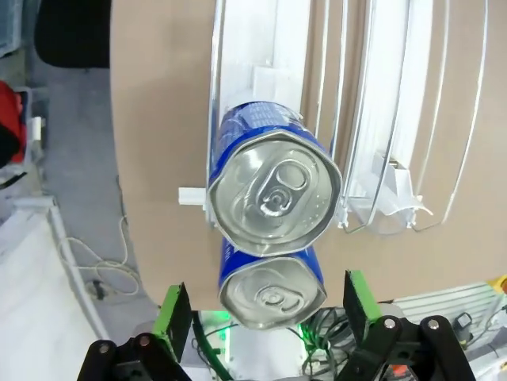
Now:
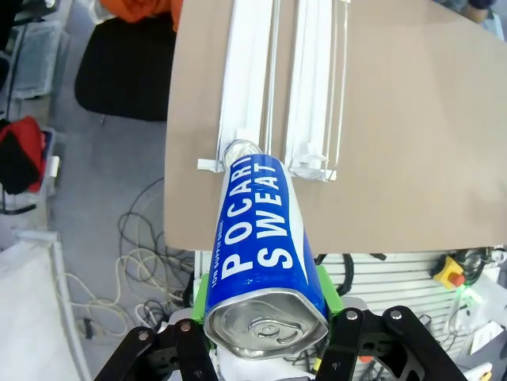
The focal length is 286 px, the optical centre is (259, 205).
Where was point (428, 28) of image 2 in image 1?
out of view
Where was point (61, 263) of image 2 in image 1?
[62, 228]
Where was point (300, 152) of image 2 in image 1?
[371, 171]
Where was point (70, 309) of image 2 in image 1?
[78, 273]
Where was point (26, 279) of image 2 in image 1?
[26, 256]
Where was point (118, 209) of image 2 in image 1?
[115, 165]
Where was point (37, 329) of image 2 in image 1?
[46, 303]
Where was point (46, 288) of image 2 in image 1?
[49, 257]
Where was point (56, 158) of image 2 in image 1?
[37, 119]
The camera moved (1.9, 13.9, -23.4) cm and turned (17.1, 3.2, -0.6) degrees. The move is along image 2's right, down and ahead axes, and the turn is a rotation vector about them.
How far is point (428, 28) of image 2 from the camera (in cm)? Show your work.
Same point in image 1: out of view, so can't triangulate
Depth by eye ~ 47.8 cm
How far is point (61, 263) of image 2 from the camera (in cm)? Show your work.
Same point in image 1: (62, 228)
Lens distortion: too large to triangulate
Depth by eye ~ 136.5 cm
